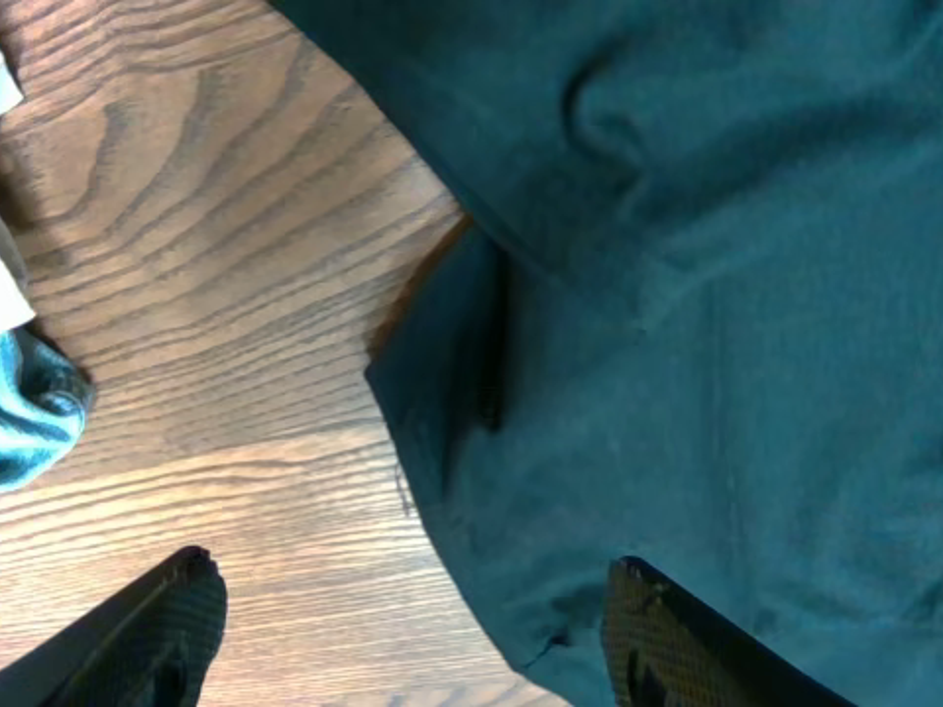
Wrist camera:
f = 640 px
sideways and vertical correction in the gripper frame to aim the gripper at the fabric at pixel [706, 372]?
You'd move 0.096 meters right and 0.024 meters down.

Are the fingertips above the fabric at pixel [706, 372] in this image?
No.

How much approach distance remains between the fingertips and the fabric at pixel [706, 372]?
Around 0.114 meters forward.

